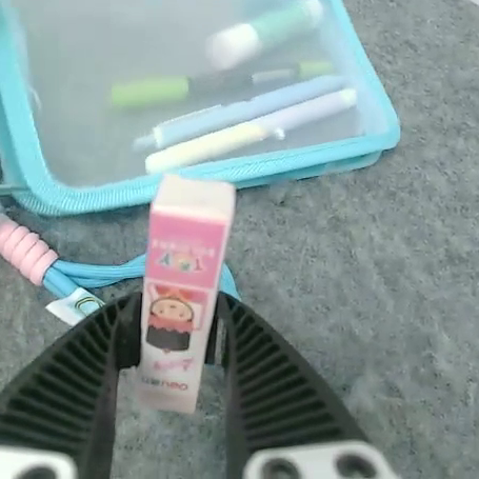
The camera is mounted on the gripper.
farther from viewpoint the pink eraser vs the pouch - The pouch
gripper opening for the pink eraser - 0.7 inches
